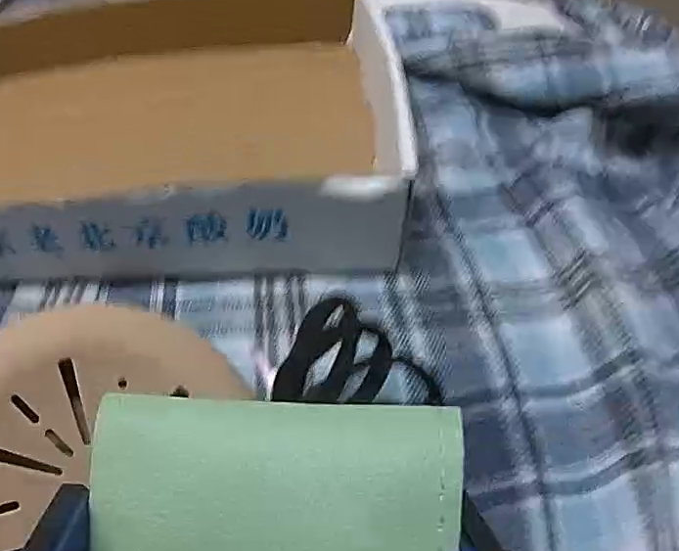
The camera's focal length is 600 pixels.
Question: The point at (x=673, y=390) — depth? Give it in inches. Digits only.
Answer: 6.6

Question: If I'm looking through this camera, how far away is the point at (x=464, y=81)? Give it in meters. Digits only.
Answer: 0.295

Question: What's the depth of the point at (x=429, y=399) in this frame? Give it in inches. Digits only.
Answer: 6.4

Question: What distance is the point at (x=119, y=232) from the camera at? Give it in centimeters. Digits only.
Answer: 18.3

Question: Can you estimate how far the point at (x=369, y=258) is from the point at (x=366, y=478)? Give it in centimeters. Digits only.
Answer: 10.9

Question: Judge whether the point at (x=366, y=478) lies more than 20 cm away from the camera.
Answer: Nope

